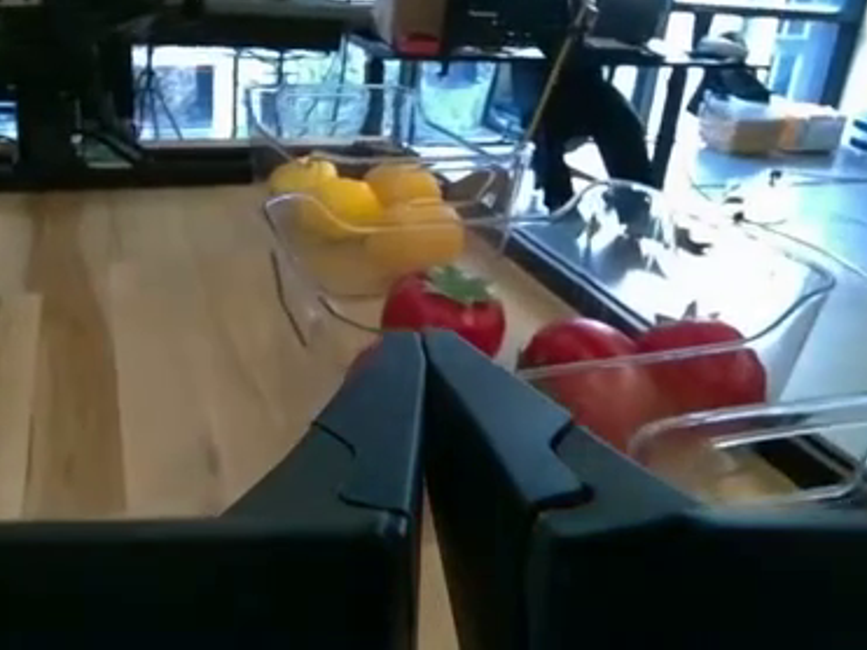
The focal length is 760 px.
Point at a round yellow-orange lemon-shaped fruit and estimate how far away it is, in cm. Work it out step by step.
Position in the image: (417, 241)
Endpoints: (368, 247), (462, 224)
Span in pixels = sqrt((462 - 368)^2 + (247 - 224)^2) = 97 px
Real span: about 7.1 cm
Distance = focal length * real span / span in pixels = 760 * 7.1 / 97 = 55.6 cm
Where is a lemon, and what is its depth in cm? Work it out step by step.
Position in the image: (342, 209)
Endpoints: (300, 209), (379, 209)
Span in pixels = 379 - 300 = 79 px
Real span: about 6.1 cm
Distance = focal length * real span / span in pixels = 760 * 6.1 / 79 = 58.7 cm
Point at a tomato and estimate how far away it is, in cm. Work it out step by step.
Position in the image: (442, 298)
Endpoints: (390, 290), (503, 320)
Span in pixels = sqrt((503 - 390)^2 + (320 - 290)^2) = 117 px
Real span: about 6.4 cm
Distance = focal length * real span / span in pixels = 760 * 6.4 / 117 = 41.6 cm
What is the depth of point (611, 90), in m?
2.84
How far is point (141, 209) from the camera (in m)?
0.69
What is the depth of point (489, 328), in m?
0.41
